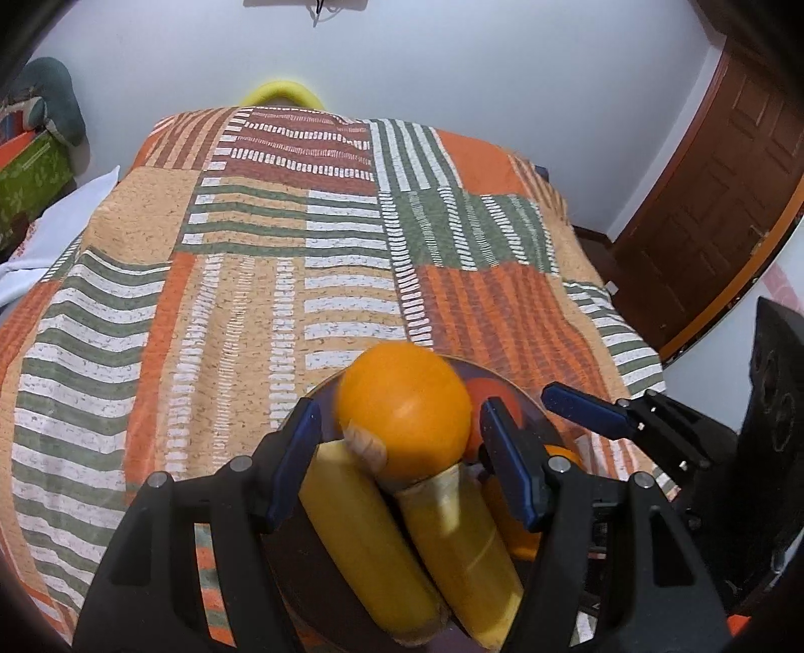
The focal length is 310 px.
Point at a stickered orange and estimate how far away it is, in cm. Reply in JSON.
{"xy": [403, 409], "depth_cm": 11.2}
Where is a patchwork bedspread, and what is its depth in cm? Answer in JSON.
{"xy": [261, 245], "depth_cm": 24.3}
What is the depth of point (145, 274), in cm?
18.4
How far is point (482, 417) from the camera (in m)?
0.11
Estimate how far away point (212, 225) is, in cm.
23.0
